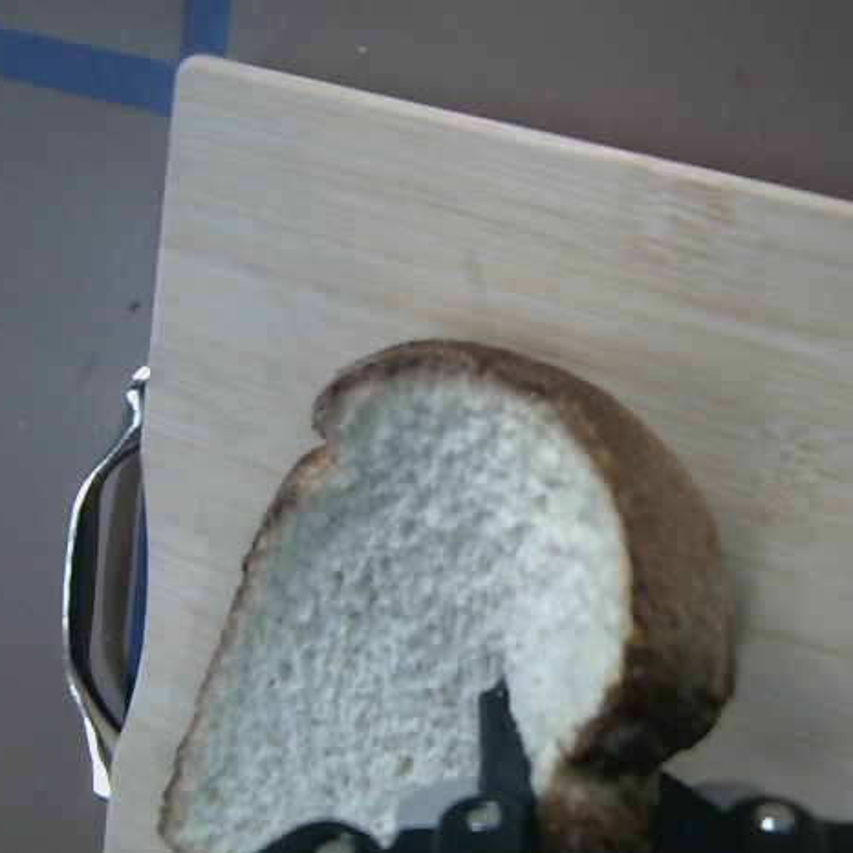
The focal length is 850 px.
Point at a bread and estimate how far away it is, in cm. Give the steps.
Position in the image: (485, 522)
Endpoints: (244, 570), (705, 731)
Size in the image = √((705 − 244)² + (731 − 570)²) = 488 px
Physical size ≈ 9.0 cm
Distance = focal length × physical size ÷ size in the image = 850 × 9.0 ÷ 488 = 15.7 cm
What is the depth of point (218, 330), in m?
0.170
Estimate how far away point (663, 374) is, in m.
0.146
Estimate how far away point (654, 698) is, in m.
0.127
